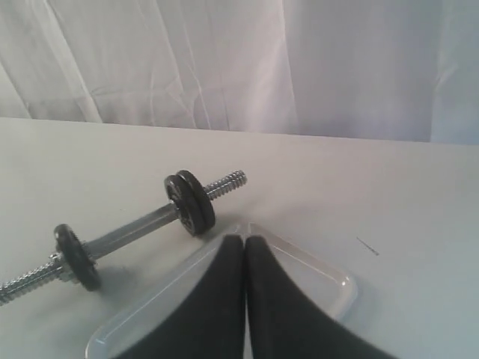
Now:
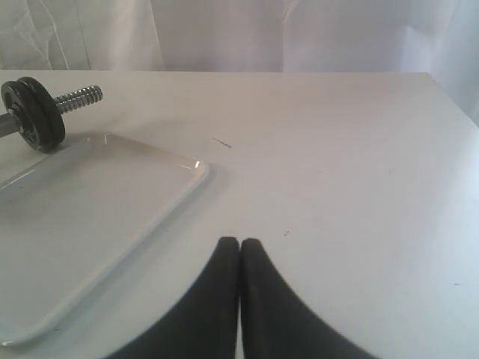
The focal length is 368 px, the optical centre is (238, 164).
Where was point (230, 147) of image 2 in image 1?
[376, 254]
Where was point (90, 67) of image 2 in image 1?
[228, 125]
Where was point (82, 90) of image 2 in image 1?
[229, 176]
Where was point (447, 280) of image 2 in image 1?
out of view
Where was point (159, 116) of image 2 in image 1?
[296, 197]
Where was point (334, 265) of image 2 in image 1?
out of view
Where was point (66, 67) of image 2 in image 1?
[208, 125]
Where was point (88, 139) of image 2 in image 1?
[232, 224]
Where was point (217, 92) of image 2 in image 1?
[356, 167]
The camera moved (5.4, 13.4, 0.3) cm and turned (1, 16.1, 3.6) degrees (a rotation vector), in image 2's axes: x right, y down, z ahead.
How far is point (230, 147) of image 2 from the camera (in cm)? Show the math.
Match in image 1: (376, 254)
Lens distortion: small
Without the rotation = (376, 254) rotated by (-1, -16.1, -3.6) degrees = (272, 250)
Parallax in y = 250 - 147 = 103 px
Pixels from centre = 250 - 164 = 86 px
Depth = (focal length × move down - pixels from centre × move ahead) / parallax = (368 × 13.4 - 86 × 0.3) / 103 = (4931.2 - 25.8) / 103 = 4905.4 / 103 = 47.6 cm
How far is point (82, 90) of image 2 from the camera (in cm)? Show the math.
Match in image 1: (229, 176)
Lens distortion: small
Without the rotation = (229, 176) rotated by (-1, -16.1, -3.6) degrees = (123, 187)
Parallax in y = 187 - 90 = 97 px
Pixels from centre = 187 - 164 = 23 px
Depth = (focal length × move down - pixels from centre × move ahead) / parallax = (368 × 13.4 - 23 × 0.3) / 97 = (4931.2 - 6.9) / 97 = 4924.3 / 97 = 50.8 cm
